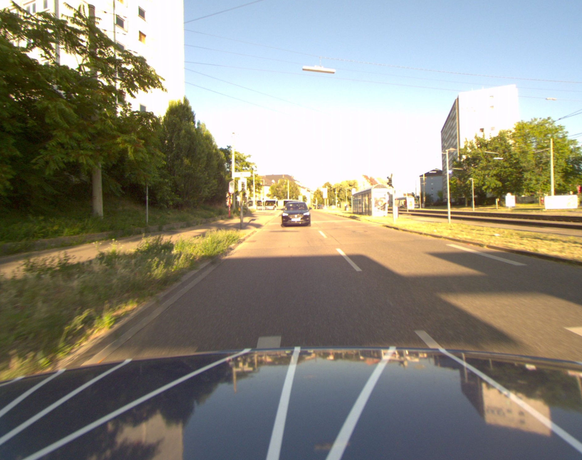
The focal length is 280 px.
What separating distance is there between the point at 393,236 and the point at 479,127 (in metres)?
83.3

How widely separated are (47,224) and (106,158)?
11.2ft

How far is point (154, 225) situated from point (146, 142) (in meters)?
4.31

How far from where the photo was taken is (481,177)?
172 feet

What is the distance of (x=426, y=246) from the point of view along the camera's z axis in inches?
390

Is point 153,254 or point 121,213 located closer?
point 153,254

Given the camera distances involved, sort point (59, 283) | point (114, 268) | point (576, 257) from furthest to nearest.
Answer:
point (576, 257), point (114, 268), point (59, 283)

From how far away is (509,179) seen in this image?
51726 millimetres

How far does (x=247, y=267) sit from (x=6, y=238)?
686 cm

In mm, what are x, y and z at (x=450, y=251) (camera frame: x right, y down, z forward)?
(4978, 651, 8732)

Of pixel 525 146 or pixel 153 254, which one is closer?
pixel 153 254

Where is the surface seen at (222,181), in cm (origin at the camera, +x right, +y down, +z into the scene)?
(-769, -550, 3153)

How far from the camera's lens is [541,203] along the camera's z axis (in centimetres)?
4646

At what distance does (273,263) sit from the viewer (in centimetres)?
802

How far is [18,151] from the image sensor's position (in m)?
9.07

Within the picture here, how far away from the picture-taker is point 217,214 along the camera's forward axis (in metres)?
25.0

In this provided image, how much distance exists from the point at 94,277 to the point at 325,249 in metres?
6.72

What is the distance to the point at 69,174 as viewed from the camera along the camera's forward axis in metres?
12.0

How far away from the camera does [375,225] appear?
1802 cm

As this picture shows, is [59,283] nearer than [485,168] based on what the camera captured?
Yes

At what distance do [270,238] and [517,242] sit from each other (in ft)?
31.6

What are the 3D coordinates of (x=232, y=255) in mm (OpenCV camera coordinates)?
(-1955, 823, 9602)

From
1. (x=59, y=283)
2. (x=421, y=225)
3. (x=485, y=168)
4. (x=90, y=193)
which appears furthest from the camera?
(x=485, y=168)
